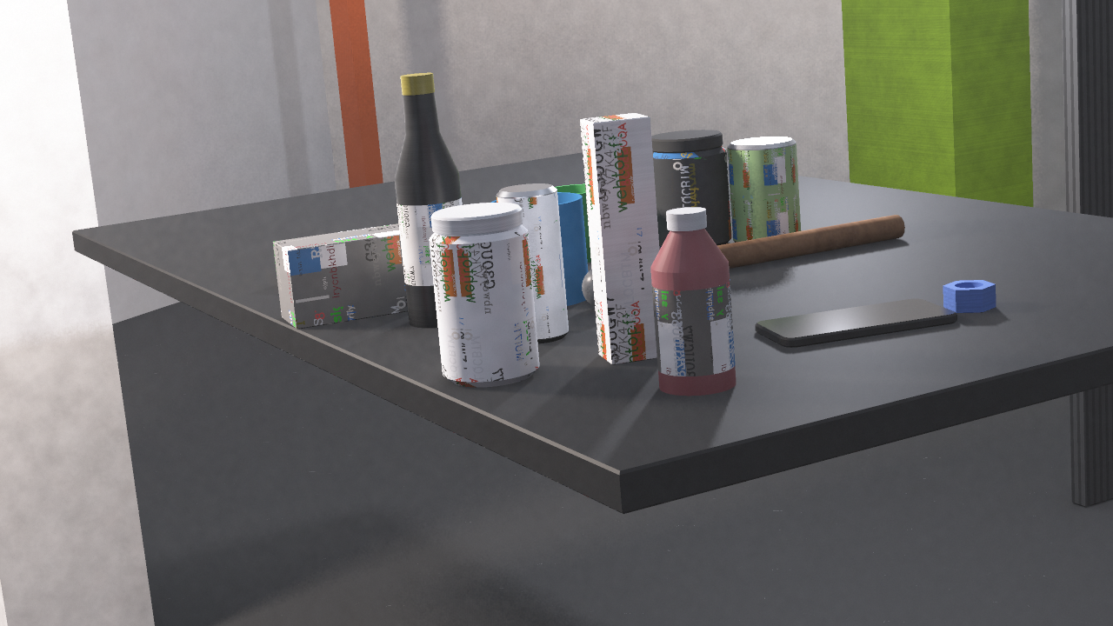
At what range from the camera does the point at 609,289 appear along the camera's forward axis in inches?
55.48

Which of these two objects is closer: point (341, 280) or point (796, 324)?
point (796, 324)

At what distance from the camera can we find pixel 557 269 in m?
1.510

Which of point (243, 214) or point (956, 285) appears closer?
point (956, 285)

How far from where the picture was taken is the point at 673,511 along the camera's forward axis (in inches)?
123.24

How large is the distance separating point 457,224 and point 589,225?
5.01 inches

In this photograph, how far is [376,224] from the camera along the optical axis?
223.5 centimetres

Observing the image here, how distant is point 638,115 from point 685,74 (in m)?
4.024

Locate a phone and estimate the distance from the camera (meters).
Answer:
[855, 322], 1.461 meters

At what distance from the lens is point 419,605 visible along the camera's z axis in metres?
2.789

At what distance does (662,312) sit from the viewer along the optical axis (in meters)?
1.309

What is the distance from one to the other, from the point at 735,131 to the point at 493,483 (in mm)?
2256

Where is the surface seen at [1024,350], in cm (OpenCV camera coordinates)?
(36.5, 2.9, 135.9)

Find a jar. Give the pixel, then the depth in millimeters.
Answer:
[483,295], 1364 millimeters

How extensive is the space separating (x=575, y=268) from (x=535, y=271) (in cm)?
16.5

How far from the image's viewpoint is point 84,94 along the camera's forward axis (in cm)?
505.6

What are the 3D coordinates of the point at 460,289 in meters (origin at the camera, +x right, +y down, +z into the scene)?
(-0.075, -0.019, 1.367)

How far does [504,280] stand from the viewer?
1367 mm

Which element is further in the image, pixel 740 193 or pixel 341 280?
pixel 740 193
